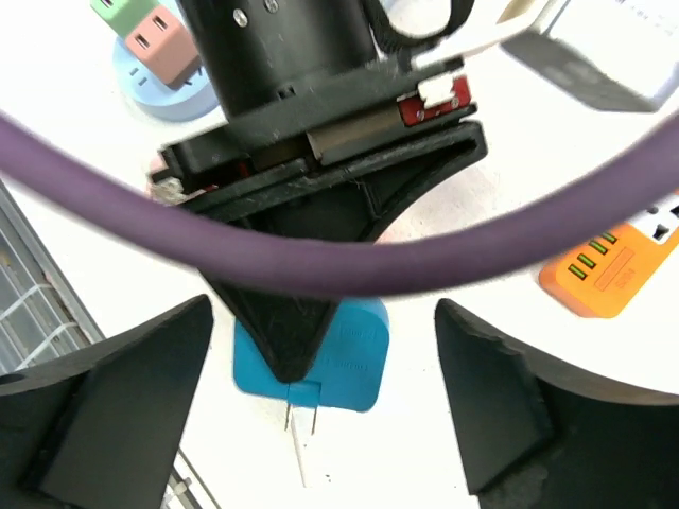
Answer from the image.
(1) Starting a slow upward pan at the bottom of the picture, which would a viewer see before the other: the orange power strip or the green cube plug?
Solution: the orange power strip
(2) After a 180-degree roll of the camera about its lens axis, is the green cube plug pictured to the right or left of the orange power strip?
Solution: right
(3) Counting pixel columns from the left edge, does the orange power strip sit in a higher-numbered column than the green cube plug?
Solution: yes
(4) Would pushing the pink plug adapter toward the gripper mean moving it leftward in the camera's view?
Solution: no
